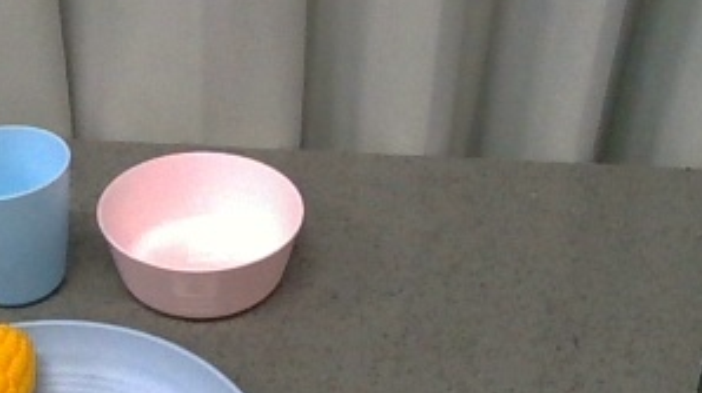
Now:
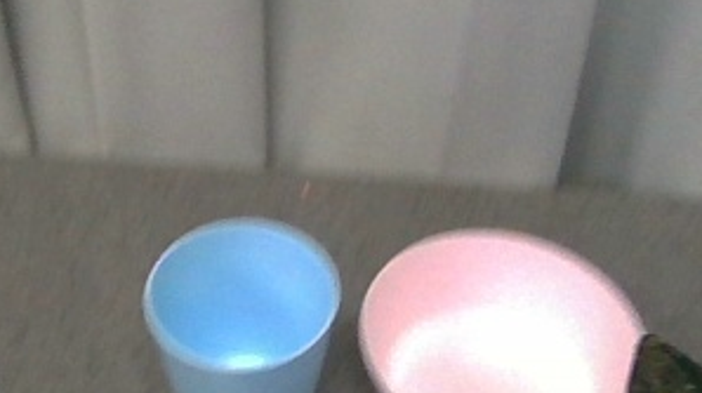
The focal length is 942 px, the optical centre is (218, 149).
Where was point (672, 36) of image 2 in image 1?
[362, 22]
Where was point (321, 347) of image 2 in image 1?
[58, 196]
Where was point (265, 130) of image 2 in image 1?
[69, 105]
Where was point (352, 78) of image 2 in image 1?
[130, 58]
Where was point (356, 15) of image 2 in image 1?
[128, 5]
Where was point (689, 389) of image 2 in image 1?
on the gripper
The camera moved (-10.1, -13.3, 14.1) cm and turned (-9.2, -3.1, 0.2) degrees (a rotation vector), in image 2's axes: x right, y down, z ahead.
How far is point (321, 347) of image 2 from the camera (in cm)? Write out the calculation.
Match in image 1: (58, 196)
Lens distortion: small
With the camera's turn undone = (58, 196) rotated by (9.2, 3.1, -0.2) degrees = (109, 45)
Parallax in y = 45 - 347 = -302 px
Pixels from centre = 45 - 149 = -104 px
Depth = (focal length * move down - pixels from centre * move ahead) / parallax = (942 * (-13.3) - (-104) * 14.1) / (-302) = (-12528.6 - (-1466.4)) / (-302) = -11062.2 / (-302) = 36.6 cm
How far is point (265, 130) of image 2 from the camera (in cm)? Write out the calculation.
Match in image 1: (69, 105)
Lens distortion: small
With the camera's turn undone = (69, 105) rotated by (9.2, 3.1, -0.2) degrees = (118, -48)
Parallax in y = -48 - 130 = -178 px
Pixels from centre = -48 - 149 = -197 px
Depth = (focal length * move down - pixels from centre * move ahead) / parallax = (942 * (-13.3) - (-197) * 14.1) / (-178) = (-12528.6 - (-2777.7)) / (-178) = -9750.9 / (-178) = 54.8 cm
